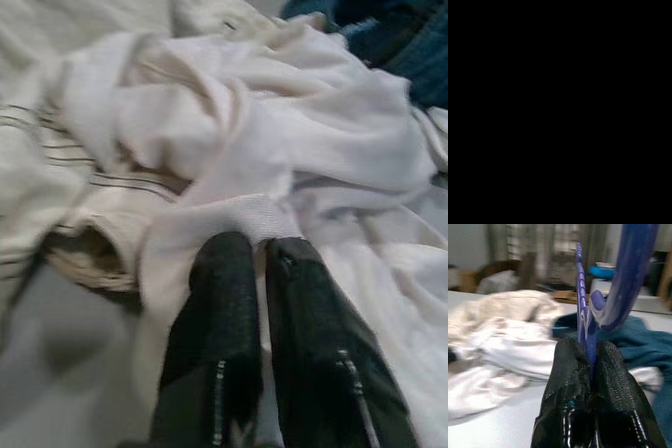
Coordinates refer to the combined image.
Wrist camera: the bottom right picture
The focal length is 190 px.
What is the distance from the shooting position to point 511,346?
0.32 meters

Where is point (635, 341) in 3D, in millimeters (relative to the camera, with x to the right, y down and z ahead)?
(154, 10, 373)

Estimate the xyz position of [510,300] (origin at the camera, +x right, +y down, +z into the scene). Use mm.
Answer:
(-125, -89, 488)

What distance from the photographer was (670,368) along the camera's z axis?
27.4 cm

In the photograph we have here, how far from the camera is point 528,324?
14.89 inches

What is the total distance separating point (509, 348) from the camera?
31.7 cm

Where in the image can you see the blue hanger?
(585, 312)

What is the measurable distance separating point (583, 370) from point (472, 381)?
0.28 metres

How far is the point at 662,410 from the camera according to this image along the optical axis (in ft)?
0.82

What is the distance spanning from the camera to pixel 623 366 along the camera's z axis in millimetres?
68

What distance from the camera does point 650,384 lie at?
0.30 meters

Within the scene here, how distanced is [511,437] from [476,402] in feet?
0.25

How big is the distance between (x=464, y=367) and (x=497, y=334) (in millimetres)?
79

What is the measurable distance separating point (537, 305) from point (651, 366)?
0.30 metres

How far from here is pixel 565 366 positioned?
0.217ft

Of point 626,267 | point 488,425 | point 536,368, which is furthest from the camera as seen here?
point 536,368

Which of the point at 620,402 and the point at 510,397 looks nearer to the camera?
the point at 620,402
